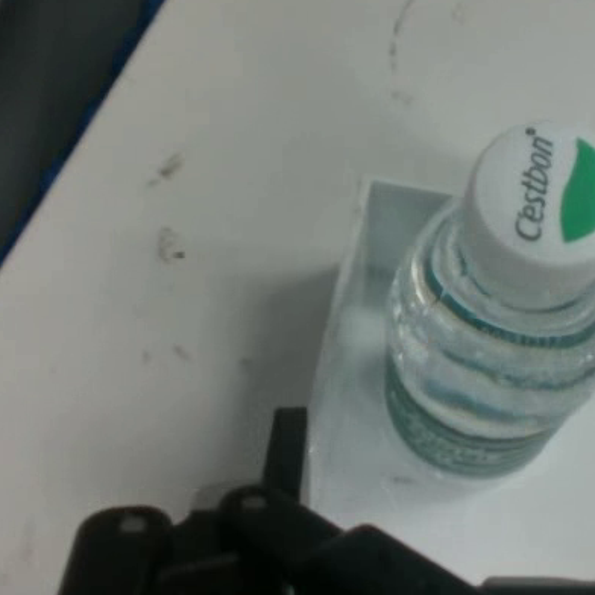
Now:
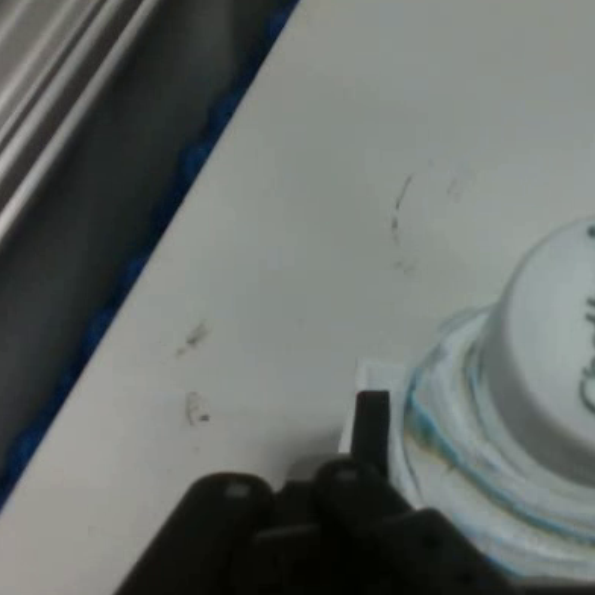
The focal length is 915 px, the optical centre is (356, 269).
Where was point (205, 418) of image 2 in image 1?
[180, 255]
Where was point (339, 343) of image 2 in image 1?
[329, 178]
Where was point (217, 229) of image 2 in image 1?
[192, 50]
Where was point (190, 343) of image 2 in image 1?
[163, 174]
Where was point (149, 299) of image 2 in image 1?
[115, 125]
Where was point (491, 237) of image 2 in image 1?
[498, 67]
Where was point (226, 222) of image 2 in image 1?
[202, 42]
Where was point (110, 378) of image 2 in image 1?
[72, 210]
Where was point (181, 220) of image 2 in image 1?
[150, 39]
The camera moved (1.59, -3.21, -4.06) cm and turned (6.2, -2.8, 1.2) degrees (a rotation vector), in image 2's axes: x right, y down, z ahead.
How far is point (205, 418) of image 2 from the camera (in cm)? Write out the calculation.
Match in image 1: (180, 255)
Lens distortion: small
Without the rotation = (180, 255) rotated by (-6.2, 2.8, -1.2) degrees = (226, 357)
Shift in y = 357 - 418 = -61 px
Pixels from centre = 357 - 269 = 88 px
Depth = (focal length · move down - pixels from centre · move ahead) / shift = (915 · (-3.21) - 88 · (-4.06)) / (-61) = (-2937.15 - (-357.28)) / (-61) = -2579.87 / (-61) = 42.3 cm
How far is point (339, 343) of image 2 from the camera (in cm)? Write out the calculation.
Match in image 1: (329, 178)
Lens distortion: small
Without the rotation = (329, 178) rotated by (-6.2, 2.8, -1.2) degrees = (373, 277)
Shift in y = 277 - 343 = -66 px
Pixels from centre = 277 - 269 = 8 px
Depth = (focal length · move down - pixels from centre · move ahead) / shift = (915 · (-3.21) - 8 · (-4.06)) / (-66) = (-2937.15 - (-32.48)) / (-66) = -2904.67 / (-66) = 44.0 cm
